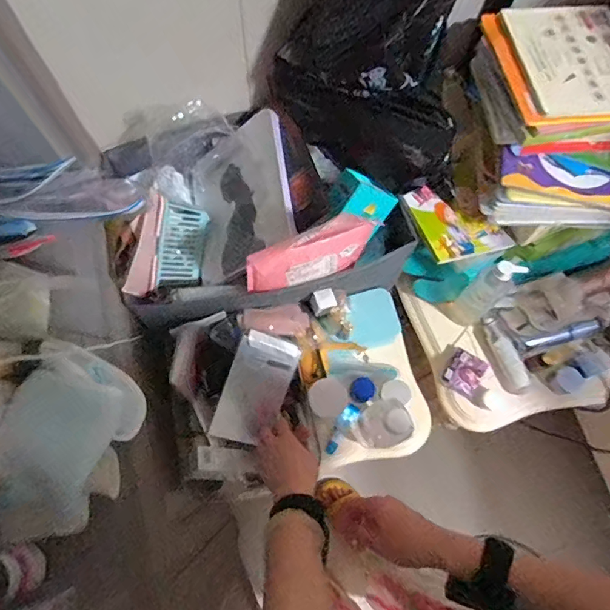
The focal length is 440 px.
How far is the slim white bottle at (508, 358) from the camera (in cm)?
76.1
